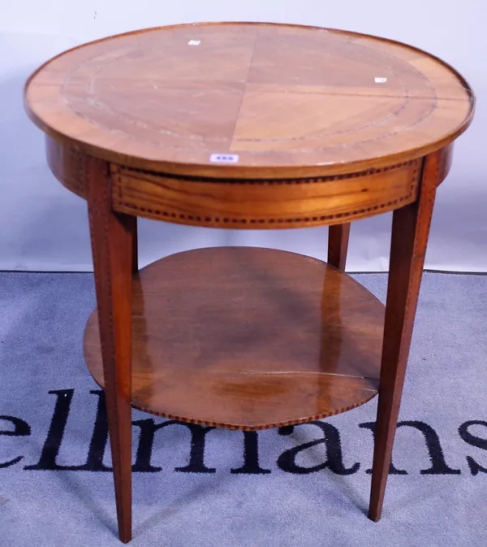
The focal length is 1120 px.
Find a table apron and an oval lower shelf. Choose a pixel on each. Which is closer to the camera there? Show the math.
Table apron: at (251, 192), depth: about 142.7 cm
Oval lower shelf: at (247, 340), depth: about 189.3 cm
Compare the depths: 142.7 < 189.3
Closer: table apron
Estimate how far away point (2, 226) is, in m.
2.470
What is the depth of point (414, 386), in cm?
209.1
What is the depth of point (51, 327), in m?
2.243
